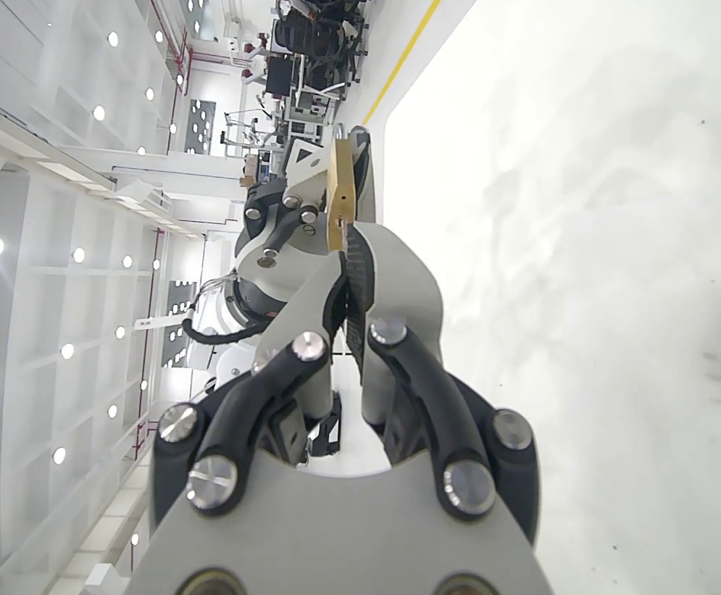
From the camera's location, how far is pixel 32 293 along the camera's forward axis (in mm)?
3143

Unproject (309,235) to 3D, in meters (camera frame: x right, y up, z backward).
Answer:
(-0.029, 0.037, -0.201)

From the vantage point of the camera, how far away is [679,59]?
174 mm

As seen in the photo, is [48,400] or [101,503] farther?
[101,503]

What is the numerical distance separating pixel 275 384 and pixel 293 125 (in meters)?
5.664

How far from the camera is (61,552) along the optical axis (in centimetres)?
392.4

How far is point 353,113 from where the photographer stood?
12.169 feet

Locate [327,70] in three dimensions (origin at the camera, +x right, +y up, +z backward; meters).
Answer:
(-0.339, 2.593, -3.631)

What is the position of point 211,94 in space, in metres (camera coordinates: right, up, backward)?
(-2.527, 3.491, -5.331)

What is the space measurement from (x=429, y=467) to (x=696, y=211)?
0.675 feet

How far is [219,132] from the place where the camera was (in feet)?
17.712

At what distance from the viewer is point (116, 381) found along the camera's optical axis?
16.489 ft

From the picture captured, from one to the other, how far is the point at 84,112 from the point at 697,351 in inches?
202.39

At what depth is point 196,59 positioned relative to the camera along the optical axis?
5.184 meters

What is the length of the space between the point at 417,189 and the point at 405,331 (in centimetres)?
47.3

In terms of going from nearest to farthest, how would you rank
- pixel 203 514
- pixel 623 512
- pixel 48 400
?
pixel 203 514, pixel 623 512, pixel 48 400

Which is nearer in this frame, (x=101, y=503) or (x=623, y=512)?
(x=623, y=512)

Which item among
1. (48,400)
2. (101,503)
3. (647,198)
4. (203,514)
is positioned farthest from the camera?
(101,503)

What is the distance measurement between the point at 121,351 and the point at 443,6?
5860 mm

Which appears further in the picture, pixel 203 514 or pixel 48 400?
pixel 48 400

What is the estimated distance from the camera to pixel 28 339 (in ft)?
10.431

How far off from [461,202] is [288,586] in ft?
1.320

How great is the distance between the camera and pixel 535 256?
291 millimetres
